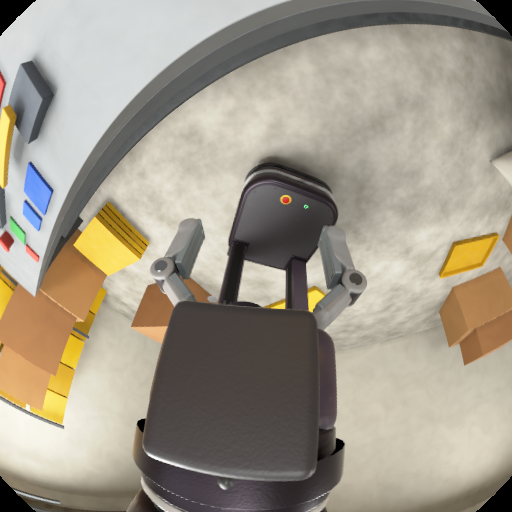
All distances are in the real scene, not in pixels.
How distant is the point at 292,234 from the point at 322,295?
102.2cm

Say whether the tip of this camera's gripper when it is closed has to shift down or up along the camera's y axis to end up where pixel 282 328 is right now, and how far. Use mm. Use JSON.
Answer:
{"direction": "down", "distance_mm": 29}

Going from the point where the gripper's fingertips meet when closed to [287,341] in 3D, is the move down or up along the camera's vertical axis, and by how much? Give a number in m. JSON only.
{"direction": "down", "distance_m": 0.031}

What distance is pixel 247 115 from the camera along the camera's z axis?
81.8 centimetres

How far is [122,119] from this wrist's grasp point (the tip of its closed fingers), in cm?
22.0

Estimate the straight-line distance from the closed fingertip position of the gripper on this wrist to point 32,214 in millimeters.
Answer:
514

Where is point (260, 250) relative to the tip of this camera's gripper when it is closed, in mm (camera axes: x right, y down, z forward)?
(22, -15, 1006)

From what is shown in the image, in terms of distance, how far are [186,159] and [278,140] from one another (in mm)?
519

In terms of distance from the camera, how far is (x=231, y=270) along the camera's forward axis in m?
0.95

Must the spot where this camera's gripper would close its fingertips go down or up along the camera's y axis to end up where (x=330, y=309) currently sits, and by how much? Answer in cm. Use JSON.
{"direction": "down", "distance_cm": 3.7}

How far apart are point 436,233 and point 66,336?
3.34 m

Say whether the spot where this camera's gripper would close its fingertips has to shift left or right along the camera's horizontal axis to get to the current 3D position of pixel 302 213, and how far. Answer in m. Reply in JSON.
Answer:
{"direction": "right", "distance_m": 0.212}

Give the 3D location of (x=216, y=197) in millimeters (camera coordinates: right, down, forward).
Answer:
(-243, -360, 1203)

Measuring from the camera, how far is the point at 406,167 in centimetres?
87.0

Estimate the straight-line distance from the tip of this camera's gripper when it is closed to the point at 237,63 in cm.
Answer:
70.5

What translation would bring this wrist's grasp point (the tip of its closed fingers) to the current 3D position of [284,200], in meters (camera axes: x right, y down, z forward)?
(0.121, -0.226, 0.738)

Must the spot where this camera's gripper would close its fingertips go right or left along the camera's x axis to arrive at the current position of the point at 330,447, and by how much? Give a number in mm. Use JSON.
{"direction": "right", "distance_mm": 17}

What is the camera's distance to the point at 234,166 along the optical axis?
1.04 meters

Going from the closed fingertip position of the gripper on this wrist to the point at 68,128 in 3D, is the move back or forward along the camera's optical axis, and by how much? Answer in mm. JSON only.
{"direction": "forward", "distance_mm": 21}

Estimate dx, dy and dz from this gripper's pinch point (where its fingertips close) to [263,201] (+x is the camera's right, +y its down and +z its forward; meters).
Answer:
(0.030, -0.228, 0.766)
